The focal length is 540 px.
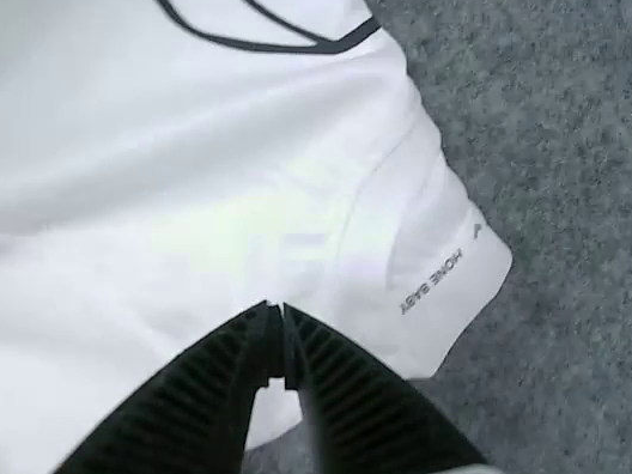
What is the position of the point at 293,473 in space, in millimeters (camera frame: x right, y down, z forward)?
(-9, 97, 223)

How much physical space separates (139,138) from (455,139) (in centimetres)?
11.5

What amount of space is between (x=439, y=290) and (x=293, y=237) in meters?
0.06

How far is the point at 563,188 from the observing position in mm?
221

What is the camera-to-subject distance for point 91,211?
0.18 metres

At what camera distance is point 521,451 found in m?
0.24

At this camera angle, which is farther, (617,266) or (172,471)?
(617,266)

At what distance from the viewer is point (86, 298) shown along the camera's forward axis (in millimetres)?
189

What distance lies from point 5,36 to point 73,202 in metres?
0.06

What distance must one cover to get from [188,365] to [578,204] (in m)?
0.18

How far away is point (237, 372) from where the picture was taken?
0.11 metres

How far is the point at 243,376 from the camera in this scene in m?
0.11

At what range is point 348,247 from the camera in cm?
19.4

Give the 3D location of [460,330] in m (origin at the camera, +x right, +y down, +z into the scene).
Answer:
(0.059, 0.039, 0.223)

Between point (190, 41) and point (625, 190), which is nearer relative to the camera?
point (190, 41)

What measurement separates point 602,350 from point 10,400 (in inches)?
9.44

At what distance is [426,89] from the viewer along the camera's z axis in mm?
201

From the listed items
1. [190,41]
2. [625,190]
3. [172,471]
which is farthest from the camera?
[625,190]

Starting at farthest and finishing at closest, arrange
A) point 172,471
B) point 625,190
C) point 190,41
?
1. point 625,190
2. point 190,41
3. point 172,471

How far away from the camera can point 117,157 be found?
0.18 m

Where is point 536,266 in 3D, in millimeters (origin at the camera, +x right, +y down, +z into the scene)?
(92, 12, 226)

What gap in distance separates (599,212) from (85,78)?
20.2 cm
